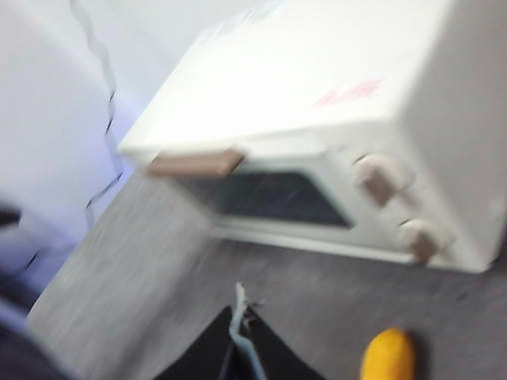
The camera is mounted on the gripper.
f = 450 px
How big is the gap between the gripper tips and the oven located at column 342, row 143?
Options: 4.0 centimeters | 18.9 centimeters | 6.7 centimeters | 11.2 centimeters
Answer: 18.9 centimeters
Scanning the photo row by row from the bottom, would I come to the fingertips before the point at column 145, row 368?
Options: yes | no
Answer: no
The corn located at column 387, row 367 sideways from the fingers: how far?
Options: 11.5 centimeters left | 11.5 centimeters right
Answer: 11.5 centimeters right
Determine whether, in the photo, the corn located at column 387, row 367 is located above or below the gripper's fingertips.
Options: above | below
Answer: below
